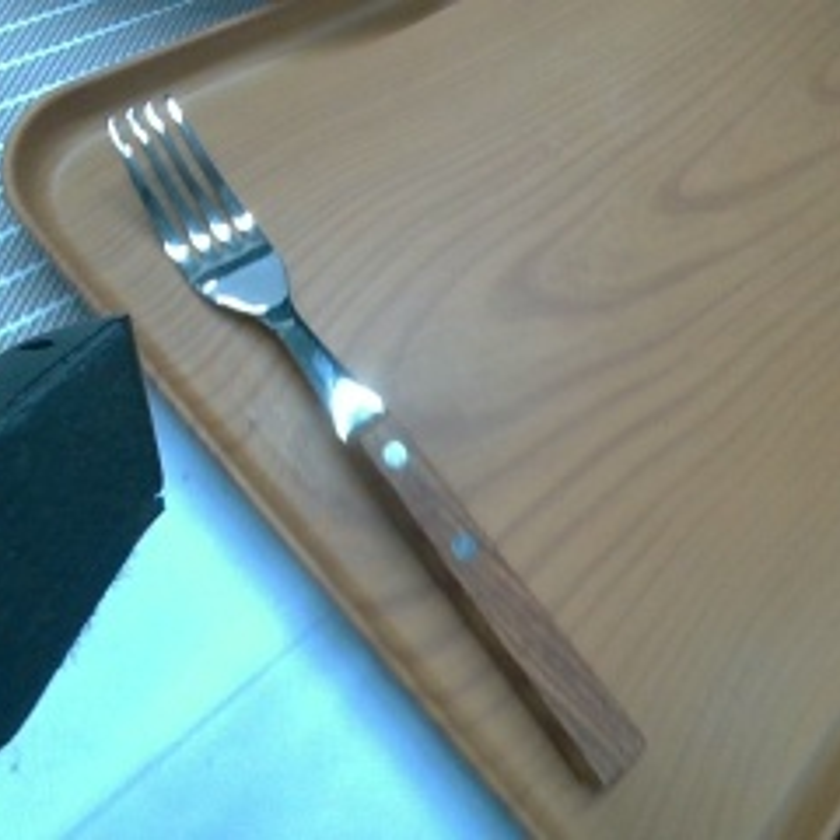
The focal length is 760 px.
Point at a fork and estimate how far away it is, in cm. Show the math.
Location: (215, 243)
Endpoints: (122, 112), (614, 780)
Span in the image = sqrt((614 - 122)^2 + (780 - 112)^2) = 830 px
Real span ≈ 21.7 cm
Depth = focal length * real span / span in the image = 760 * 21.7 / 830 = 19.9 cm
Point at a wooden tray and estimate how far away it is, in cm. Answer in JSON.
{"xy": [628, 211], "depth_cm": 24.4}
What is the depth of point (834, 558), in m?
0.212
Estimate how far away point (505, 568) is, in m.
0.187
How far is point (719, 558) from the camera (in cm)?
20.3
